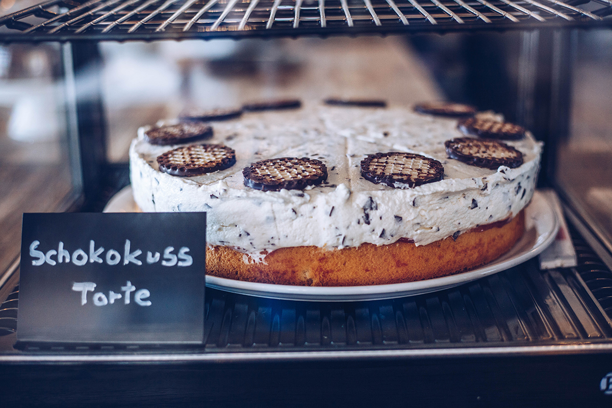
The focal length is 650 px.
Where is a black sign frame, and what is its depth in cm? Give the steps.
Pixel: (119, 276)
Opposite edges: (20, 282), (204, 276)
Apparent size = √((204 - 20)² + (282 - 276)²) = 184 px
Physical size ≈ 10.6 cm
Depth = focal length · physical size / apparent size = 650 · 10.6 / 184 = 37.4 cm
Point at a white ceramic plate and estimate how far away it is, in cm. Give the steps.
Pixel: (520, 254)
Opposite edges: (107, 211), (554, 238)
Apparent size = √((554 - 107)² + (238 - 211)²) = 448 px
Physical size ≈ 28.2 cm
Depth = focal length · physical size / apparent size = 650 · 28.2 / 448 = 40.9 cm
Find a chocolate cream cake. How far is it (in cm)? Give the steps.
Pixel: (340, 192)
Opposite edges: (132, 185), (530, 198)
Apparent size = √((530 - 132)² + (198 - 185)²) = 398 px
Physical size ≈ 26.2 cm
Depth = focal length · physical size / apparent size = 650 · 26.2 / 398 = 42.8 cm
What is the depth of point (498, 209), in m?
0.440
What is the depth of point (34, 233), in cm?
38.2
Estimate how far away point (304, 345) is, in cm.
37.7
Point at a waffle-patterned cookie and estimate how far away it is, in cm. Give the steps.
Pixel: (284, 174)
Opposite edges: (242, 175), (327, 171)
Apparent size = √((327 - 242)² + (175 - 171)²) = 85 px
Physical size ≈ 5.4 cm
Depth = focal length · physical size / apparent size = 650 · 5.4 / 85 = 41.3 cm
